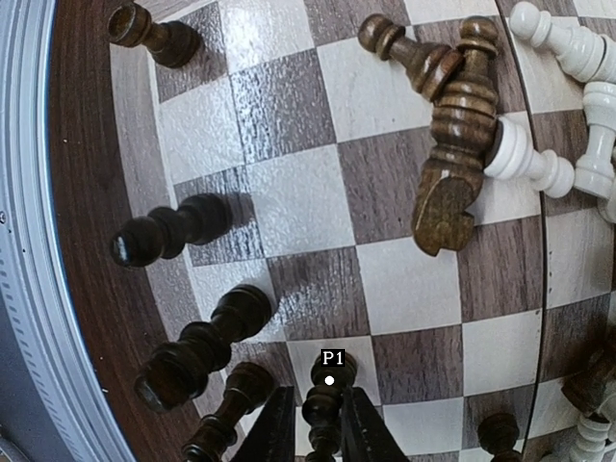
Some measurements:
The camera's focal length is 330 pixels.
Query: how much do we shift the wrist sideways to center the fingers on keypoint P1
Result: 0.4 centimeters to the right
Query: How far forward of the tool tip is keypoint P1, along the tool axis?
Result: 0.6 centimeters
